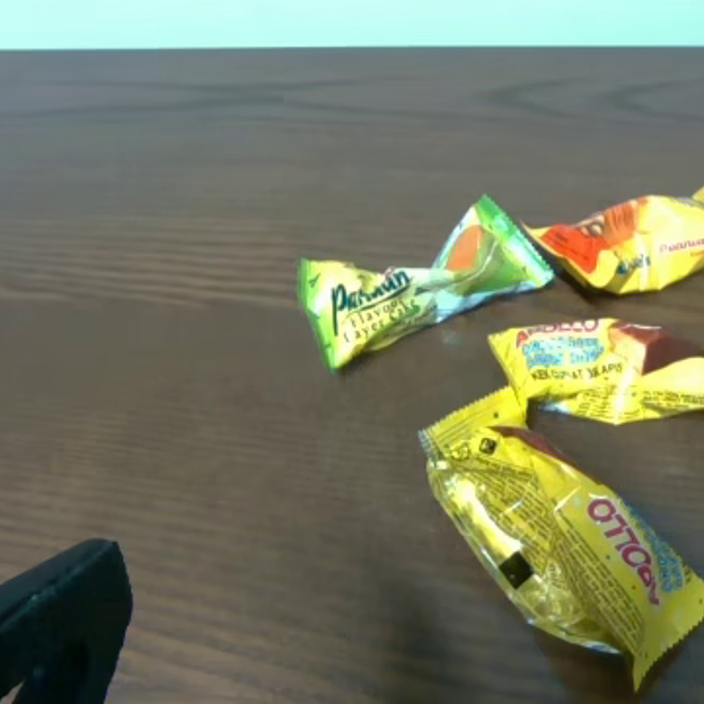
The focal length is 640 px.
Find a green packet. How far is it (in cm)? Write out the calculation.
Location: (366, 306)
Endpoints: (309, 319), (523, 233)
Span in pixels = √((523 - 309)² + (319 - 233)²) = 231 px
Actual span ≈ 11.4 cm
Depth = focal length · actual span / span in pixels = 640 · 11.4 / 231 = 31.6 cm
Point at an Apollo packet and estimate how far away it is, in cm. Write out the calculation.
Location: (654, 237)
Endpoints: (645, 198), (668, 283)
Span in pixels = √((668 - 645)² + (283 - 198)²) = 88 px
Actual span ≈ 4.4 cm
Depth = focal length · actual span / span in pixels = 640 · 4.4 / 88 = 32.0 cm
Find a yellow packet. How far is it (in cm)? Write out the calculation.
Location: (597, 579)
Endpoints: (439, 423), (666, 650)
Span in pixels = √((666 - 439)² + (650 - 423)²) = 321 px
Actual span ≈ 10.4 cm
Depth = focal length · actual span / span in pixels = 640 · 10.4 / 321 = 20.7 cm
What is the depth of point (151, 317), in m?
0.338
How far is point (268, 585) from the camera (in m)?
0.233
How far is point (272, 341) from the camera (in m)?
0.321
